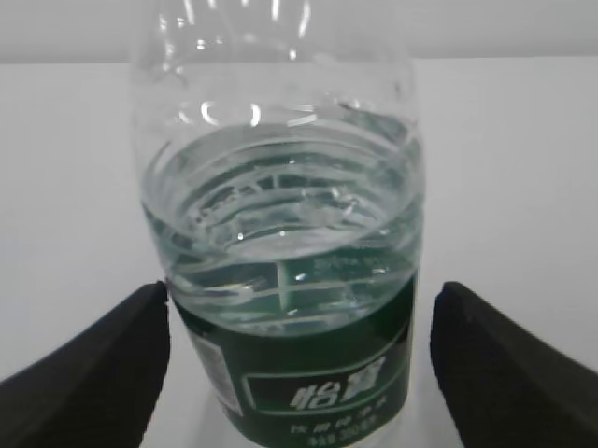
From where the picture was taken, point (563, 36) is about 37 centimeters away.
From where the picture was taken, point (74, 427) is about 7 centimeters away.
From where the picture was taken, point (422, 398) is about 16 centimeters away.
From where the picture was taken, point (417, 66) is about 37 centimeters away.
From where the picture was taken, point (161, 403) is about 17 centimeters away.
